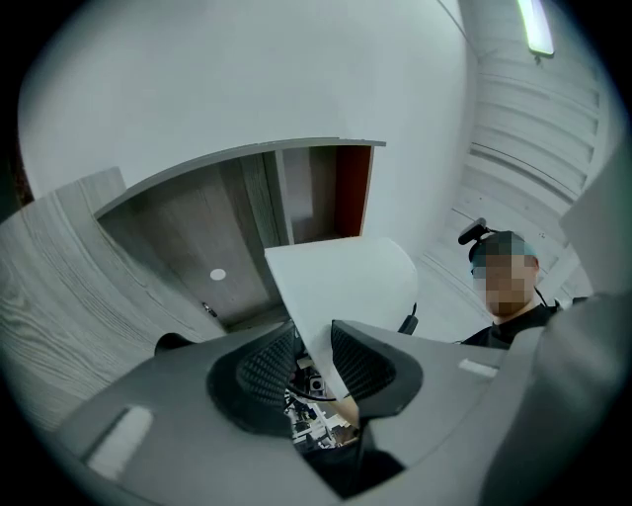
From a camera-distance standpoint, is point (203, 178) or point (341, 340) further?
point (203, 178)

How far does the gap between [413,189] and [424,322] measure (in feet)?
5.590

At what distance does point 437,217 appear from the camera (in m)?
1.061

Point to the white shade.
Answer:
(341, 282)

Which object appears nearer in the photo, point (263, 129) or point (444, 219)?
point (263, 129)

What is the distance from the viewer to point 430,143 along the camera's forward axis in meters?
0.543

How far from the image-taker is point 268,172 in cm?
29.3

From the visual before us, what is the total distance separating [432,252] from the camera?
1653 millimetres

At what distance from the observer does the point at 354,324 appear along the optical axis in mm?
101

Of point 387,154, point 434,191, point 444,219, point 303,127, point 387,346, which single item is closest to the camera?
point 387,346

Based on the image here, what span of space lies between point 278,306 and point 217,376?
0.665 meters

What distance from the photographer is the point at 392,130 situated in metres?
0.425

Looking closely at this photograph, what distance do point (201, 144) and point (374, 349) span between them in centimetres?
41.8

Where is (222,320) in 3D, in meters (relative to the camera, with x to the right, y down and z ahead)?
(-0.395, 0.289, 0.536)

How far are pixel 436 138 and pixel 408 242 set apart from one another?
2.327ft

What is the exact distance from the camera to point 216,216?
0.328 m

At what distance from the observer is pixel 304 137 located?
0.324m

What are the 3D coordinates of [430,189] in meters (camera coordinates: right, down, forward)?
(0.711, -0.395, 0.759)
